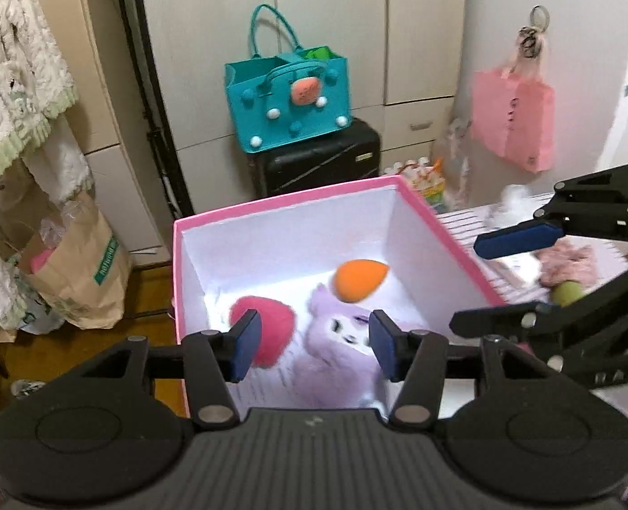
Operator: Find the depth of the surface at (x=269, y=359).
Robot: approx. 27.1 cm
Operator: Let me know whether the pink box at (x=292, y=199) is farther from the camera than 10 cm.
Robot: yes
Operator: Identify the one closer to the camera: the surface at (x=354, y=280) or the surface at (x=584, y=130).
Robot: the surface at (x=354, y=280)
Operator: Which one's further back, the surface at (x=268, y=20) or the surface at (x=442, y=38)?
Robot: the surface at (x=442, y=38)
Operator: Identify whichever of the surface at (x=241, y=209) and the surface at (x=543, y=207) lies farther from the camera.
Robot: the surface at (x=241, y=209)
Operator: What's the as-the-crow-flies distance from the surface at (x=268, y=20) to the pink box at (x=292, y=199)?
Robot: approx. 72.7 cm
